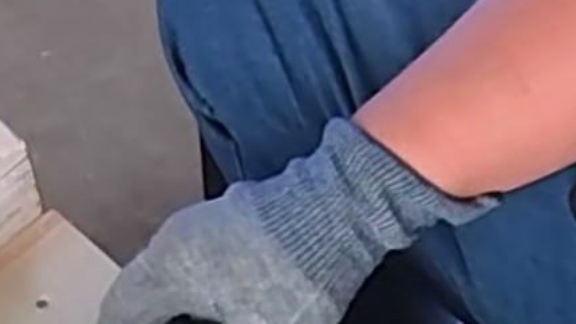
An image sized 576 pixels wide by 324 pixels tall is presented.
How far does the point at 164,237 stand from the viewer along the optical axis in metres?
0.450

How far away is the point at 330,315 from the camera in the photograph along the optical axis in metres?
0.425

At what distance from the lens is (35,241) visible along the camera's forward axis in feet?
1.868

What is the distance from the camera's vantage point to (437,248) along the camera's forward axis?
0.486 m

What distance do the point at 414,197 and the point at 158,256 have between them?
114 mm

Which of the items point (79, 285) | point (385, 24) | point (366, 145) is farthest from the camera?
point (79, 285)

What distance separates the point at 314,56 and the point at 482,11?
99 millimetres

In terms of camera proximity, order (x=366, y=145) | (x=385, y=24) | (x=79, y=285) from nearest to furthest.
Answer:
(x=366, y=145) < (x=385, y=24) < (x=79, y=285)

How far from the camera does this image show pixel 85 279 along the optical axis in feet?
1.815

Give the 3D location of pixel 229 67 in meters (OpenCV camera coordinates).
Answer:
(-0.032, -0.052, 0.543)

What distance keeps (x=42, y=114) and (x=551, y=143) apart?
0.690 meters

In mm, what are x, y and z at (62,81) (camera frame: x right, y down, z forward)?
(-243, -87, 1041)

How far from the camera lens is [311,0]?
0.510 meters

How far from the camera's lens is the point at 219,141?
0.595 metres

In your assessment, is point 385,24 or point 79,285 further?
point 79,285

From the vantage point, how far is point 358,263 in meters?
0.426

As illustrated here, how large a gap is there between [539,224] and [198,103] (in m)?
0.213

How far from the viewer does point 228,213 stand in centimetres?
43.5

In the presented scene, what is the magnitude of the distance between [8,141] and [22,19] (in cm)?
60.6

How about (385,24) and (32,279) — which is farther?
(32,279)

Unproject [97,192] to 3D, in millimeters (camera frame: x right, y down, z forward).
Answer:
(-186, 30, 950)

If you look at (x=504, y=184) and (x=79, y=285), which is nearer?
(x=504, y=184)

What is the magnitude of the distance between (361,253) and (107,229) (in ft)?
1.772
